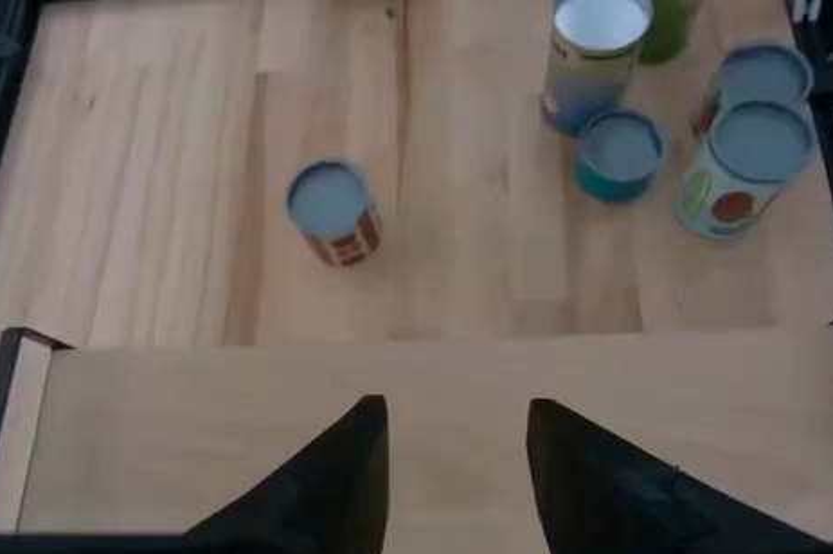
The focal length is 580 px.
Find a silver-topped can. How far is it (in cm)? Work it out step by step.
Pixel: (598, 26)
Edge pixels: (549, 61), (631, 72)
Apparent size = √((631 - 549)² + (72 - 61)²) = 83 px
True size ≈ 5.8 cm
Distance = focal length · true size / apparent size = 580 · 5.8 / 83 = 40.5 cm
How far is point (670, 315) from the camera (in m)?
0.428
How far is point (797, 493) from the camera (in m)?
0.250
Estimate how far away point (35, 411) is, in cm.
30.0
